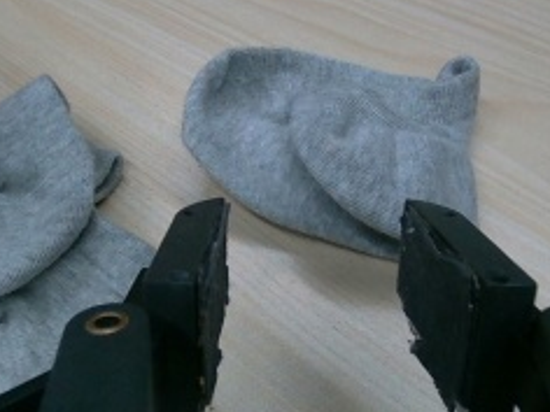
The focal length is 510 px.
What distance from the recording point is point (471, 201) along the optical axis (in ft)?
0.525

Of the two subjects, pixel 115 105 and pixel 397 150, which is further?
pixel 115 105

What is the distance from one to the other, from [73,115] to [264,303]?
0.109 metres

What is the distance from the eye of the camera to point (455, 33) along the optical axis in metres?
0.217

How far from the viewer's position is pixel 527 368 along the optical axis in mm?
70

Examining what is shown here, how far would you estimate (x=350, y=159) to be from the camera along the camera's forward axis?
13.8 cm

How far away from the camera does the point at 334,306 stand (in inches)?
5.81

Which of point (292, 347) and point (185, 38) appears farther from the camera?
point (185, 38)

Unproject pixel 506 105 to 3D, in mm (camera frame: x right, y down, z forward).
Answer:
(88, -38, 192)

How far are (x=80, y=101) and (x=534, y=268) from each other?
17.3 cm

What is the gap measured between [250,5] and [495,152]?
12.7 cm

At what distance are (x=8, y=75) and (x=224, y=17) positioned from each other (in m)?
0.096

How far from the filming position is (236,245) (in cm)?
16.0

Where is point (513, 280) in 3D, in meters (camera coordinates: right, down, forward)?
(0.033, 0.010, 0.070)

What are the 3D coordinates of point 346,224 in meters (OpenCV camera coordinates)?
(0.022, 0.006, 0.155)

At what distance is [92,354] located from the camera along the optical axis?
6.1 centimetres

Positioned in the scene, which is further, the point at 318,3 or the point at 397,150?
the point at 318,3

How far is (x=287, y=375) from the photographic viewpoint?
137 mm

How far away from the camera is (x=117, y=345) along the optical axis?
0.063 meters

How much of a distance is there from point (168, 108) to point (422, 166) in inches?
4.04

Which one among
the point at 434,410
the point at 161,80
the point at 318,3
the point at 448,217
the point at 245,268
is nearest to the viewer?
the point at 448,217

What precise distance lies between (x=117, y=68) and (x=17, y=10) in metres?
0.071

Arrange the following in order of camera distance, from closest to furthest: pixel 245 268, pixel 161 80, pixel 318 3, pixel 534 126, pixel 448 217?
pixel 448 217
pixel 245 268
pixel 534 126
pixel 161 80
pixel 318 3
